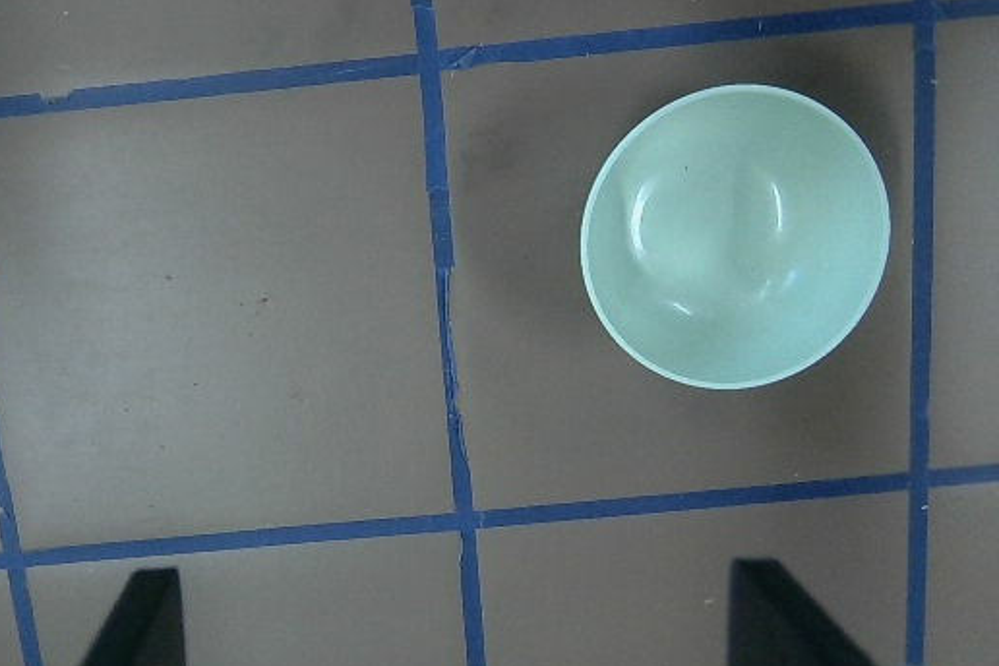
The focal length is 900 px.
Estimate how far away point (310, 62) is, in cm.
43.8
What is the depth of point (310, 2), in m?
0.43
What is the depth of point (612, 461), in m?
0.47
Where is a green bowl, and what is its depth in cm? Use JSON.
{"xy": [738, 221], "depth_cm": 44.1}
